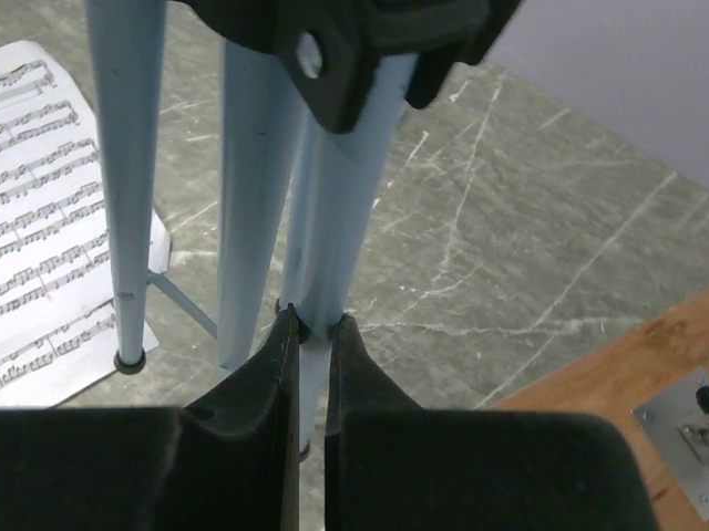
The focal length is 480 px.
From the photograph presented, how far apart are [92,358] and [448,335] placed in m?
0.307

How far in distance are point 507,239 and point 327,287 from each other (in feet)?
1.356

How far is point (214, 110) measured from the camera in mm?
504

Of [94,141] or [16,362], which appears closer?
[16,362]

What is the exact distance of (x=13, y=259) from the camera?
0.400 metres

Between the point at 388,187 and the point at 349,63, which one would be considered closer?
the point at 349,63

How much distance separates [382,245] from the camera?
47.6cm

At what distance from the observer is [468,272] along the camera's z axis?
0.481m

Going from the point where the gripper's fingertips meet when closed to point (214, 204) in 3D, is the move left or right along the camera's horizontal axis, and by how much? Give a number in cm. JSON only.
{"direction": "left", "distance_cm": 12.5}

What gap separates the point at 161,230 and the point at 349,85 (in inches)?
15.87

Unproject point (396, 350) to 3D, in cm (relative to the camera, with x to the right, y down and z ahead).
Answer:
(3.7, 7.6, 43.4)

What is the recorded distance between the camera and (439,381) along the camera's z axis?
43.0 centimetres

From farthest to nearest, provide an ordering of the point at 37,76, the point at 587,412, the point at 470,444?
the point at 37,76 → the point at 587,412 → the point at 470,444

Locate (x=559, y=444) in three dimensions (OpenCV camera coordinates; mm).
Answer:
(14, 12, 32)

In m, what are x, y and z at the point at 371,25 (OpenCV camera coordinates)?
(0.002, -0.034, 0.067)

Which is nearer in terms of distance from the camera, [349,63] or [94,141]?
[349,63]

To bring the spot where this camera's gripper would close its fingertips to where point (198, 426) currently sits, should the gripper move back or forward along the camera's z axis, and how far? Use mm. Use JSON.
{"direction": "back", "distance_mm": 111}

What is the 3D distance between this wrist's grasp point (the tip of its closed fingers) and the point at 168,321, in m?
0.298

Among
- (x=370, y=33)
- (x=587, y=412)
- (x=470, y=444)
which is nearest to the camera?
(x=470, y=444)

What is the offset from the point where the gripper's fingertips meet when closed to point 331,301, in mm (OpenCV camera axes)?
(4, -8, -16)

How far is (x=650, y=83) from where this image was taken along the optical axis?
540 millimetres

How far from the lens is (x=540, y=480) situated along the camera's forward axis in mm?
31

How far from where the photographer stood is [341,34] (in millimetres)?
71

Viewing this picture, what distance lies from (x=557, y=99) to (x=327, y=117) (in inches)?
24.24

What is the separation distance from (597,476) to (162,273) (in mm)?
428

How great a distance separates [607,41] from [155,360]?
56.6 centimetres

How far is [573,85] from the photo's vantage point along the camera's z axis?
58.9 centimetres
